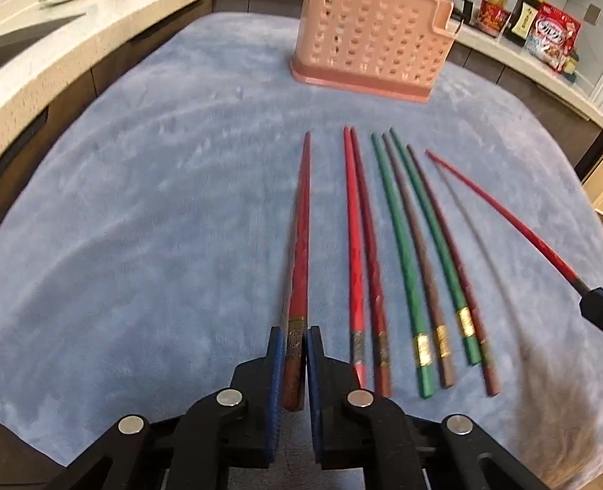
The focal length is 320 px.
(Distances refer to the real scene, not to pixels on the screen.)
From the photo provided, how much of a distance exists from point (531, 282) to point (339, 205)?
189mm

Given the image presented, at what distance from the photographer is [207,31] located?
0.414 m

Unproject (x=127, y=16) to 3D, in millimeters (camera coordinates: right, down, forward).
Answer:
(-239, -319, 314)

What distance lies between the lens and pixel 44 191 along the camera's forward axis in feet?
0.639

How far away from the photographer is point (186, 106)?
277mm

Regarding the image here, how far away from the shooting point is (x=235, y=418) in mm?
70

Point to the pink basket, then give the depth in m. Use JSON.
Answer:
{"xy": [373, 48], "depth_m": 0.308}

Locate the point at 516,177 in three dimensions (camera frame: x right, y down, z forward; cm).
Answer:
(26.6, -8.5, 32.7)

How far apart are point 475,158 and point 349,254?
0.230m

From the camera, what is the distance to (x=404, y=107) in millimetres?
354

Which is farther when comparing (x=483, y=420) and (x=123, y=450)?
(x=483, y=420)

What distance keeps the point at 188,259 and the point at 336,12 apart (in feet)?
0.935

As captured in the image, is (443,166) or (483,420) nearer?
(483,420)

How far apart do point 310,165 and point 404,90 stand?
0.688 ft

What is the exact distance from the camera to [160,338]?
6.22 inches

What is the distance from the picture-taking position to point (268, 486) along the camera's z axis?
12.5 cm

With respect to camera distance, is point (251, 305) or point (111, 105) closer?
point (251, 305)

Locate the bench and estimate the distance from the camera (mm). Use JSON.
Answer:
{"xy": [137, 205], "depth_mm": 203}

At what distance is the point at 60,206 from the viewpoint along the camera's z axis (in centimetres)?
19.0
